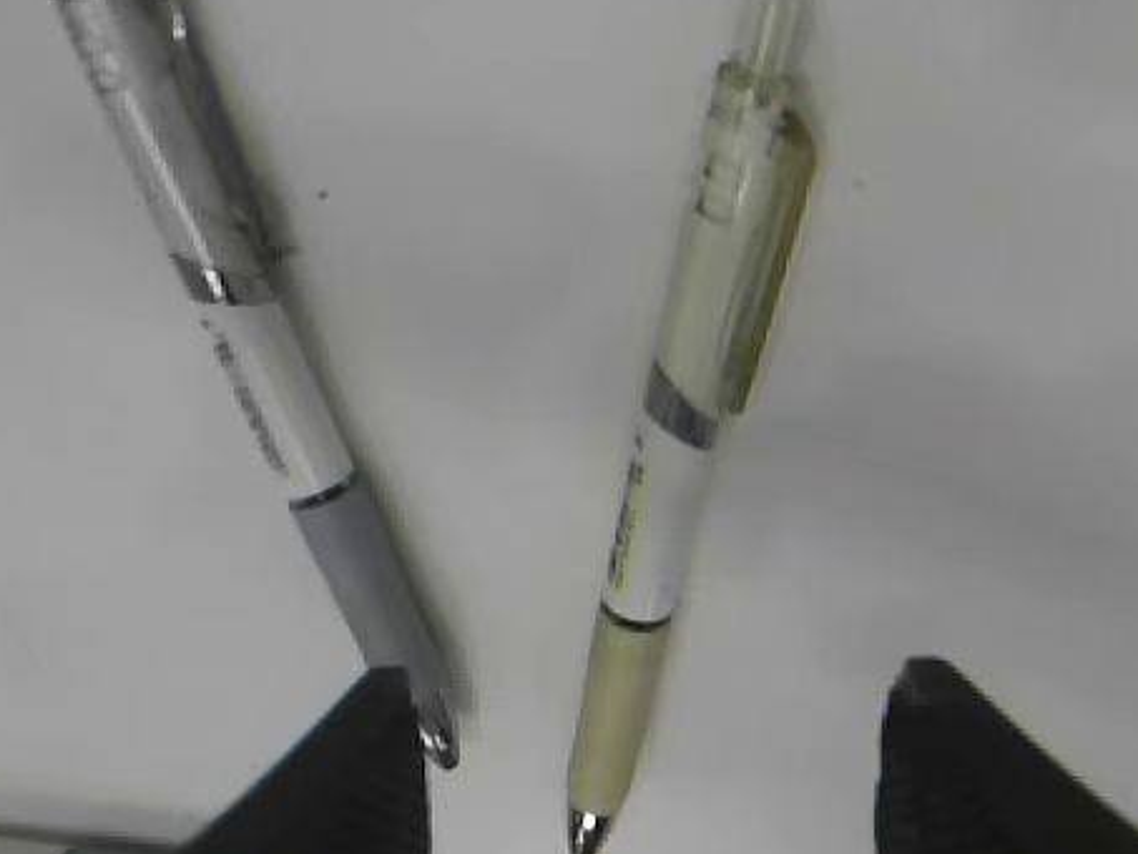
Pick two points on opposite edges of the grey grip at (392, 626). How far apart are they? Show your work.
True size ≈ 1.2 cm
Endpoints: (357, 645), (426, 610)
Size in the image = sqrt((426 - 357)^2 + (645 - 610)^2) = 77 px
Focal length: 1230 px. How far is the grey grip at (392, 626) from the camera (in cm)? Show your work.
Distance from the camera = focal length * true size / size in the image = 1230 * 1.2 / 77 = 19.2 cm
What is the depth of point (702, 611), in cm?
20.2
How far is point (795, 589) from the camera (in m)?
0.197
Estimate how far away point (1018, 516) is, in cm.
18.7
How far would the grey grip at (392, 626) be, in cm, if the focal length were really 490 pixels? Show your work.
Distance from the camera = focal length * true size / size in the image = 490 * 1.2 / 77 = 7.6 cm
